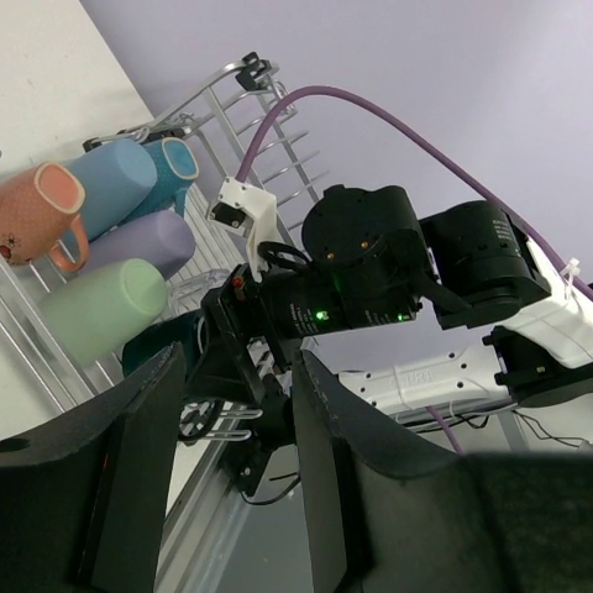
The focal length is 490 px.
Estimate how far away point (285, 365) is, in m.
0.388
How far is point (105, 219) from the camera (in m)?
0.472
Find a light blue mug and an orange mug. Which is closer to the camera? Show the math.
Light blue mug: pixel (116, 173), depth: about 44.0 cm
Orange mug: pixel (26, 213), depth: about 38.2 cm
Compare the depths: 38.2 < 44.0
Closer: orange mug
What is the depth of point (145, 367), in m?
0.120
